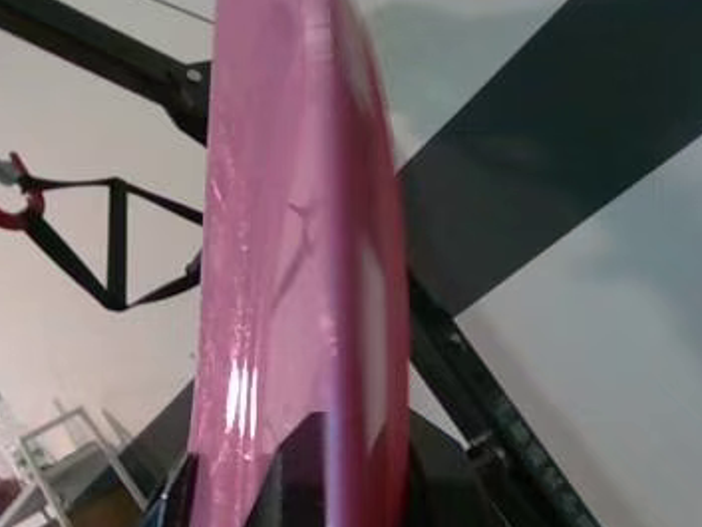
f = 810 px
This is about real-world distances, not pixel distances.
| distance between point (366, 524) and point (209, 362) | 6 in. |
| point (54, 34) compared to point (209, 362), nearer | Point (209, 362). |
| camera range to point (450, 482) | 3 in. |
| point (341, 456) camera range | 3 in. |
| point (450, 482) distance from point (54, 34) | 31 in. |
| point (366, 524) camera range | 3 in. |
